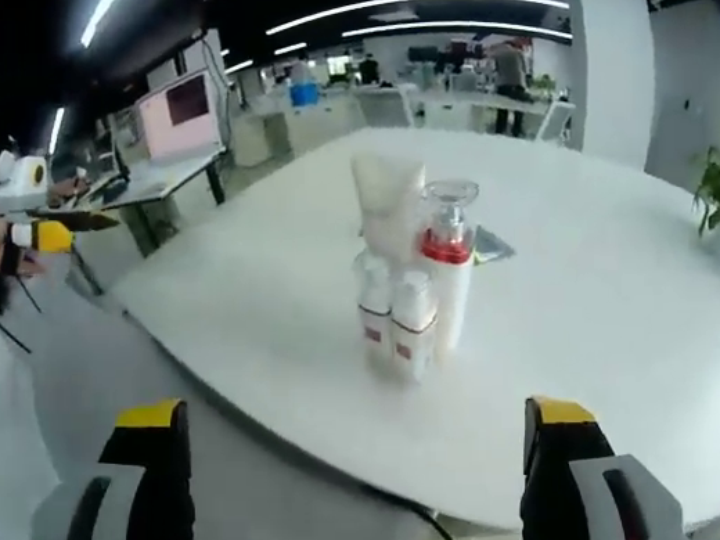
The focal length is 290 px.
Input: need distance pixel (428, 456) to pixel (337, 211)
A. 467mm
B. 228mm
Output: A
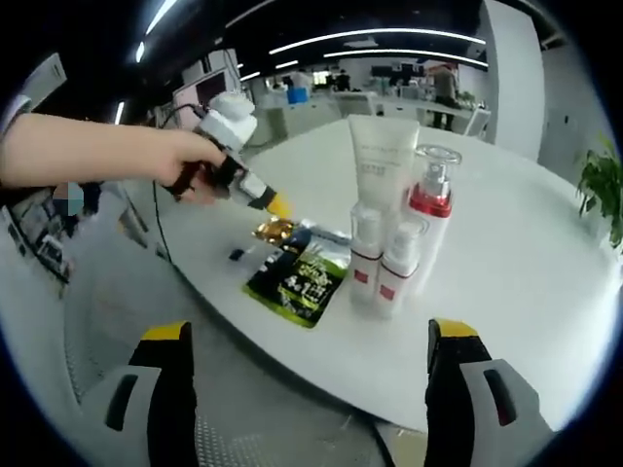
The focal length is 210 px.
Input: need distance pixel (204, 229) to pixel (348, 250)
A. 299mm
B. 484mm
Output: A
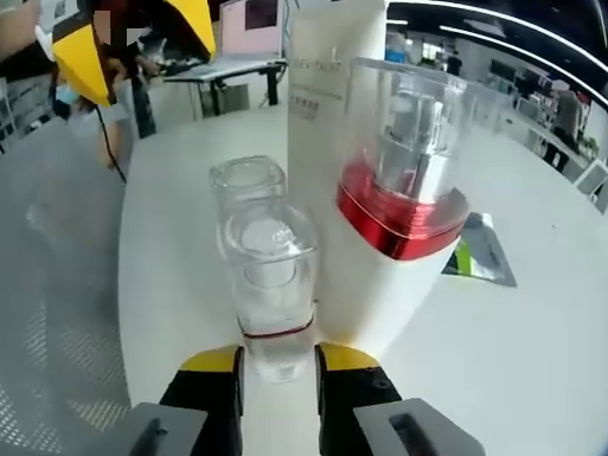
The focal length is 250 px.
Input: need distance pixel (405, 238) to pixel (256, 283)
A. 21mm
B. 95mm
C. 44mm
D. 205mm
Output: C
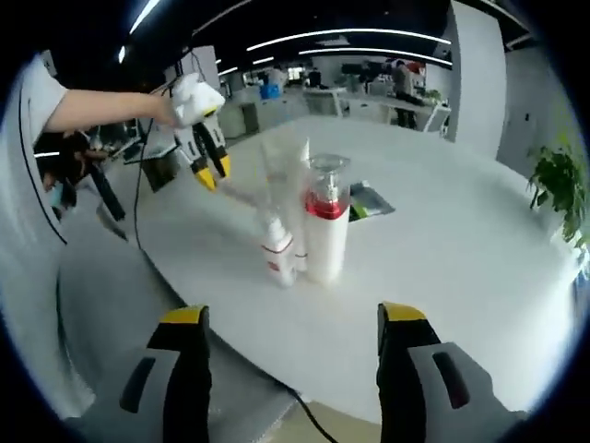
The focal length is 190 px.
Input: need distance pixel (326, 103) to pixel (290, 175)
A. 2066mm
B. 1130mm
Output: A
